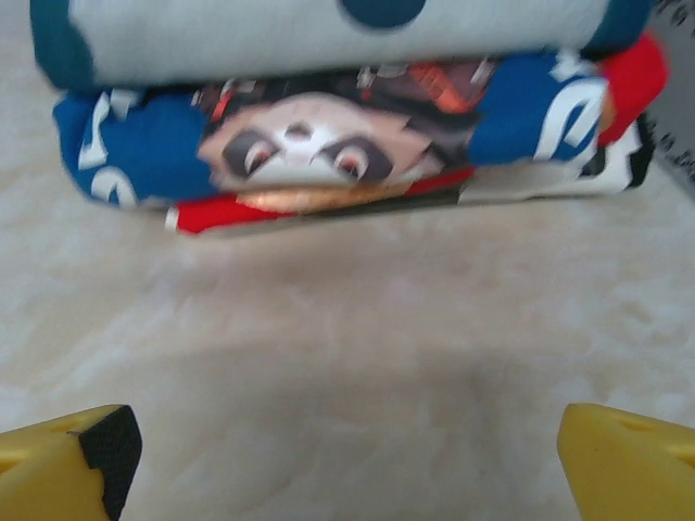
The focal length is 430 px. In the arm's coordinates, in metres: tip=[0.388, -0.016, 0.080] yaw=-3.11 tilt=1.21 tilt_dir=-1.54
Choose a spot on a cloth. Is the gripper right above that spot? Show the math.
Cloth: pixel (95, 46)
Going straight down, the gripper lands at: (349, 509)
Error right in the picture ≈ -0.083 m
Error up in the picture ≈ 0.113 m
Picture right, in the arm's axes = (cos(yaw), sin(yaw)) = (cos(-3.11), sin(-3.11)) = (-1.000, -0.032)
Picture up, in the arm's axes = (-sin(yaw), cos(yaw)) = (0.032, -1.000)
Move = error right · picture right + error up · picture up = -0.083 · (-1.000, -0.032) + 0.113 · (0.032, -1.000) = (0.087, -0.110) m
Goal = tip + move = (0.388, -0.016) + (0.087, -0.110) = (0.475, -0.126) m
Length of the move = √(0.087² + (-0.110)²) = 0.140 m
Lined up (within 0.02 m)? 0.140 ≥ 0.02, so no
